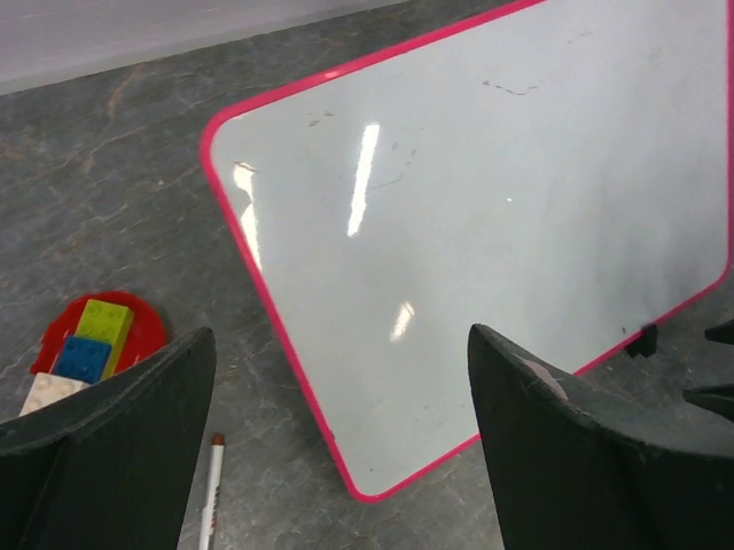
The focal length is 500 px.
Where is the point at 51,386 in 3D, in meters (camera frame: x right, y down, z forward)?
(-0.215, 0.076, 0.325)

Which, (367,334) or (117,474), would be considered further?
(367,334)

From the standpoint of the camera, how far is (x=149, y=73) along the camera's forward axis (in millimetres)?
515

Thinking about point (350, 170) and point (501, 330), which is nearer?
point (350, 170)

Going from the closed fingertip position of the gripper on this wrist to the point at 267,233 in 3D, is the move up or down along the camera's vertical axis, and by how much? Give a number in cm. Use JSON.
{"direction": "up", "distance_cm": 4.3}

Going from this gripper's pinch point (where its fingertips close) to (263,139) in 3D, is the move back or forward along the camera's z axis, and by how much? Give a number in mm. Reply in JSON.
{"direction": "forward", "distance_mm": 120}

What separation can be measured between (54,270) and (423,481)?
37.0 cm

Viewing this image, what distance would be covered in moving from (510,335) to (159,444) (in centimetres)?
32.5

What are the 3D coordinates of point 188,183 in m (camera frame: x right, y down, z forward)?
(-0.175, -0.089, 0.476)

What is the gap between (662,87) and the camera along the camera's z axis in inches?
15.15

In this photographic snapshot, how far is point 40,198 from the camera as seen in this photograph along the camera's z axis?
45.1 cm

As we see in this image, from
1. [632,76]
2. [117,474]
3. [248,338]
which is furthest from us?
[248,338]

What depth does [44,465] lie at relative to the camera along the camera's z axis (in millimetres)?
62

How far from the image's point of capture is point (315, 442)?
0.41 metres

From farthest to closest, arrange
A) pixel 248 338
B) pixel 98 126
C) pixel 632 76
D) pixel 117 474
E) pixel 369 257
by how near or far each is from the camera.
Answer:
pixel 98 126, pixel 248 338, pixel 632 76, pixel 369 257, pixel 117 474

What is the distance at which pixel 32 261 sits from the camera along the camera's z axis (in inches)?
16.88

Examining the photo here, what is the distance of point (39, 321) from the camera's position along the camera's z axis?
0.41 metres

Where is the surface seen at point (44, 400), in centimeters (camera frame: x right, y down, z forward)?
(-21.7, 8.4, 32.1)

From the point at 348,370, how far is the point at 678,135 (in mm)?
325

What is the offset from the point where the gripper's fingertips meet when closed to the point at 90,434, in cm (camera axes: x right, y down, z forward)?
(-3.5, 0.6, -7.4)

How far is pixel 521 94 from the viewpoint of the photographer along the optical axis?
1.087 ft

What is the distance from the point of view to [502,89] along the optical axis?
0.32 meters

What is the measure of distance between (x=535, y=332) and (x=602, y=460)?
0.34 meters

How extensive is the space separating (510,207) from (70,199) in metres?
0.40

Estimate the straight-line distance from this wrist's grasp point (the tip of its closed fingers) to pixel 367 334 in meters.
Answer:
0.18

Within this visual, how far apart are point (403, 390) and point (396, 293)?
75 mm

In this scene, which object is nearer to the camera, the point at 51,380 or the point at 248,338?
the point at 51,380
